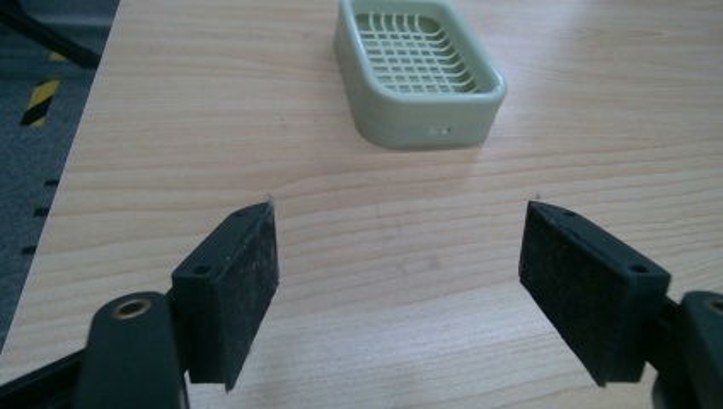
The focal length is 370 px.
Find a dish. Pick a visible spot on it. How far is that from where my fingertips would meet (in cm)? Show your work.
Where the fingertips would meet: pixel (393, 229), depth ≈ 11.4 cm
Dish: pixel (422, 70), depth ≈ 24.2 cm
Forward = object depth - fingertip depth = 24.2 - 11.4 = 12.8 cm
Right of the fingertips ≈ 3.0 cm
Down from the fingertips ≈ -9.5 cm
Distance = √(forward² + right² + down²) = √(12.8² + 3.0² + (-9.5)²) = 16.2 cm
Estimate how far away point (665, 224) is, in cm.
21.1
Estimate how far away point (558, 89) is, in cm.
27.8
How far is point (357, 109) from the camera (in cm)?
21.6
